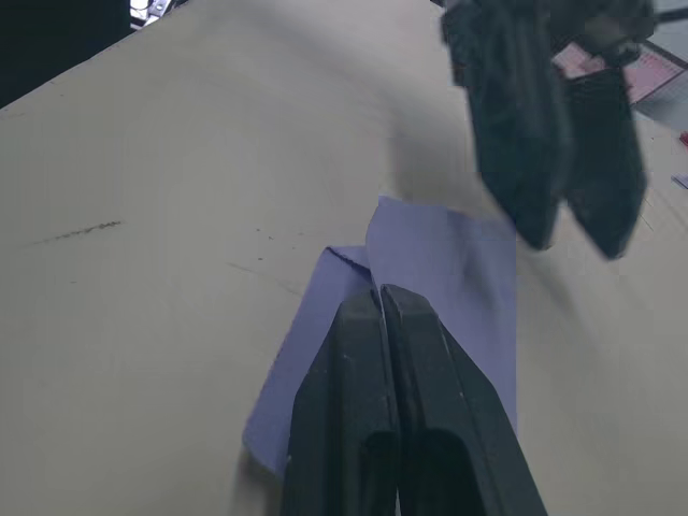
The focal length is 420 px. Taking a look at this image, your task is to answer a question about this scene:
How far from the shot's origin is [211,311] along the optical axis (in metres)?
0.101

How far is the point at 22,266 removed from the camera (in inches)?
3.52

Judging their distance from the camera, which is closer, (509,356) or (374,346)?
(374,346)

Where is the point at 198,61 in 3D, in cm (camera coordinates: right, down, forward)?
(-5.9, -7.7, 16.8)

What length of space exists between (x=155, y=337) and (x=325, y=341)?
4.1cm

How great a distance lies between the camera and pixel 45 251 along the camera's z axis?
94mm

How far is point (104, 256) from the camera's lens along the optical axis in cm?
9.9

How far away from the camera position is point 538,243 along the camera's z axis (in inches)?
5.57

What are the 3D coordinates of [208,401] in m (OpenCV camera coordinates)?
(-0.028, 0.031, 0.087)

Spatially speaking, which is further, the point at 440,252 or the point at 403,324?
the point at 440,252

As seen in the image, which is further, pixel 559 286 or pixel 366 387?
pixel 559 286

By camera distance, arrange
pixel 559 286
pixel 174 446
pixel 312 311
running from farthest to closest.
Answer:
pixel 559 286, pixel 312 311, pixel 174 446

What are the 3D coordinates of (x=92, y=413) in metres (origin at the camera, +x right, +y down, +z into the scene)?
(-0.048, 0.030, 0.079)

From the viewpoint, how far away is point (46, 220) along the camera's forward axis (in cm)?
9.8

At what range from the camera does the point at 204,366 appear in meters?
0.092

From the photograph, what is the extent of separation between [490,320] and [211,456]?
0.094 meters

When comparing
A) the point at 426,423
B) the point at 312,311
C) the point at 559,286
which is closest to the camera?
the point at 426,423

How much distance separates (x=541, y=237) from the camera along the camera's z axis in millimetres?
139

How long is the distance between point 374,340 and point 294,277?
5.0 centimetres

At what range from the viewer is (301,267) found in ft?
0.397

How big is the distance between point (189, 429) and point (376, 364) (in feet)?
0.139
